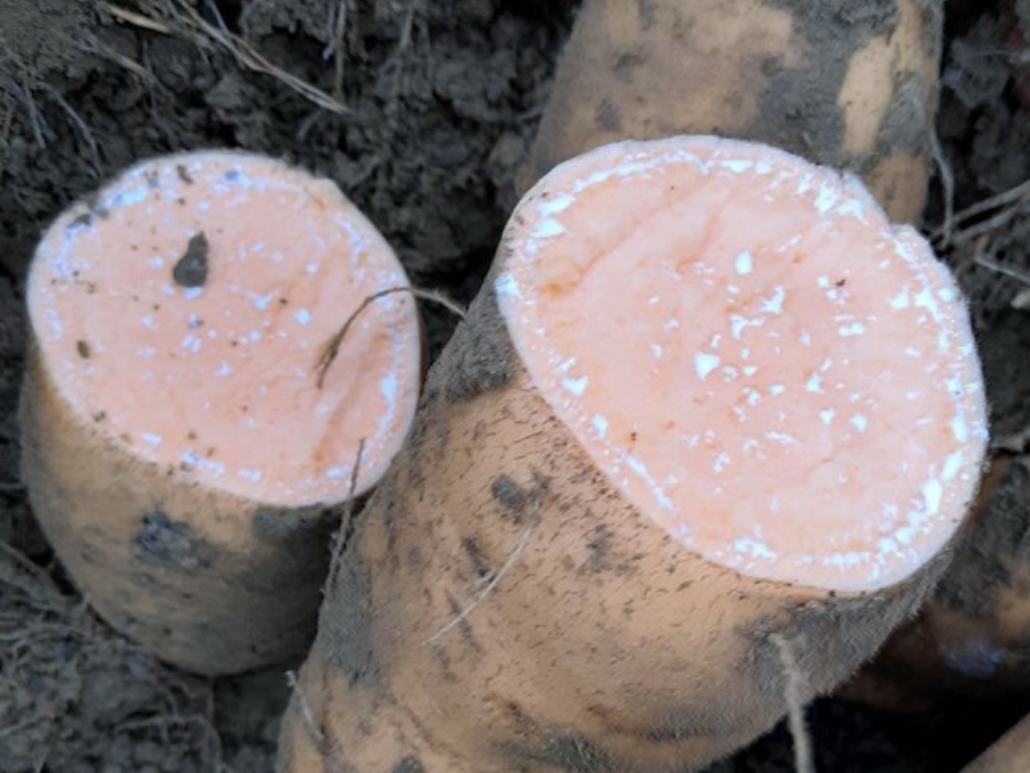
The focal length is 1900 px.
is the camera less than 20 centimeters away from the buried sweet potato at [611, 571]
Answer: no
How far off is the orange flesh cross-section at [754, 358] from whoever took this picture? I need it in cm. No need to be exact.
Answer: 27
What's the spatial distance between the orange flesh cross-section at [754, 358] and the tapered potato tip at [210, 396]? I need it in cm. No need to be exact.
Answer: 11
